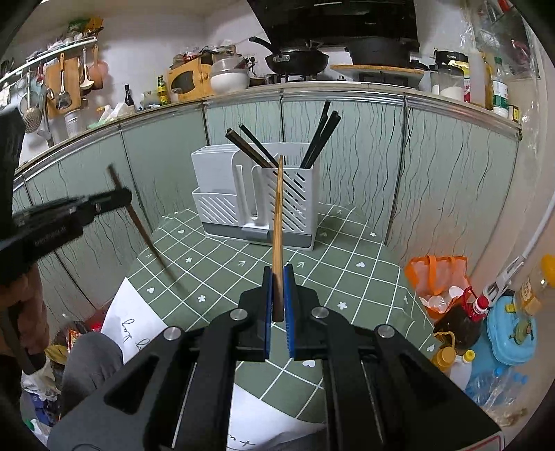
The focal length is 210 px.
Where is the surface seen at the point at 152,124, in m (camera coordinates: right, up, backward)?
(-0.524, 0.411, -0.727)

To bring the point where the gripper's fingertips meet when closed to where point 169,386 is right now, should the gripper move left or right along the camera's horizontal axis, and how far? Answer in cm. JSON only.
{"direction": "left", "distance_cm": 3.4}

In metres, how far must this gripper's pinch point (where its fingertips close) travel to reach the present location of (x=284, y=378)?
0.17

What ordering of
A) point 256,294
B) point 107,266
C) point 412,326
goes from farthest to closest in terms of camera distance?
point 107,266, point 412,326, point 256,294

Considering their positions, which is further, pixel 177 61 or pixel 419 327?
pixel 177 61

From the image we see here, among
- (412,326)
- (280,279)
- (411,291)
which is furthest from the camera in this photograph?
(411,291)

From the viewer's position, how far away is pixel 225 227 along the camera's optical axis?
42.6cm

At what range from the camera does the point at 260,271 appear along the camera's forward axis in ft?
1.19

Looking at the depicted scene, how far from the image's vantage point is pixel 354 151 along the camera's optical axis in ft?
2.19

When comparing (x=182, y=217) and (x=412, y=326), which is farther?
(x=182, y=217)

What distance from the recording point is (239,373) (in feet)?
0.69

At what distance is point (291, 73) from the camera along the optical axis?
861 millimetres

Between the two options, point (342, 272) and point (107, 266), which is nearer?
point (342, 272)

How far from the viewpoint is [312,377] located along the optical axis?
202mm

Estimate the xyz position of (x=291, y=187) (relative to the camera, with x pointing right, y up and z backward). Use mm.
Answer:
(24, 54, -332)

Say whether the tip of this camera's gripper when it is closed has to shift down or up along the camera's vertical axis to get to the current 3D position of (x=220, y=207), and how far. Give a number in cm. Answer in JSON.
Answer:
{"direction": "up", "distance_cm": 6.3}

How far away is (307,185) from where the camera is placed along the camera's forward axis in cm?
32.2

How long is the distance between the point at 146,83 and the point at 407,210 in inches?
65.16

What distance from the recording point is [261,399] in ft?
0.59

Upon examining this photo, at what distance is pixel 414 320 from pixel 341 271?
0.15 metres

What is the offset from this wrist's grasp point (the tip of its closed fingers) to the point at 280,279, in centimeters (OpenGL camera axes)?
(0.2, 0.4, 1.1)

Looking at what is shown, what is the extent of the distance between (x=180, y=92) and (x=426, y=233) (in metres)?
1.53

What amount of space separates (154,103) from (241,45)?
760 millimetres

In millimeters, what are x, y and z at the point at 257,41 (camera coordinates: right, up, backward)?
(-71, 698, -605)

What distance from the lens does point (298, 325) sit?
7.7cm

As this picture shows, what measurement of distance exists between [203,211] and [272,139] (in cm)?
52.5

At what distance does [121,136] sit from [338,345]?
922mm
